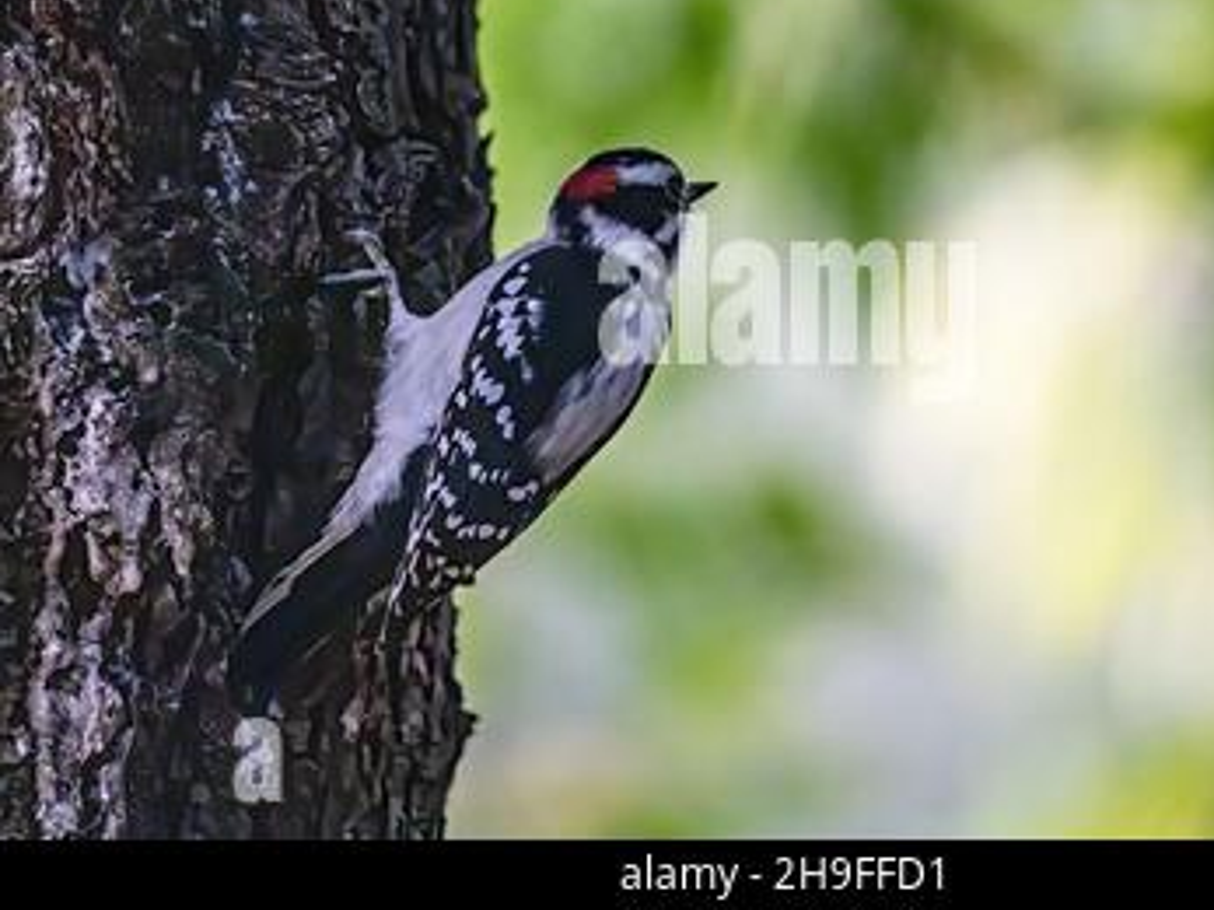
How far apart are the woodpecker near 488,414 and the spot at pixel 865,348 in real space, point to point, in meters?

~0.199 m.

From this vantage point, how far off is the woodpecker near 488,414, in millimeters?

~909 mm.

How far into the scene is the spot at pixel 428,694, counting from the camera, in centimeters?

~97.0 cm.

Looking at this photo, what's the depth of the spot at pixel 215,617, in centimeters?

~91.3 cm.

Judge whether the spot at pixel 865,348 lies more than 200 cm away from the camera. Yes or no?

No.

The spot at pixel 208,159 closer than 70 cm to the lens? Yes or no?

No.

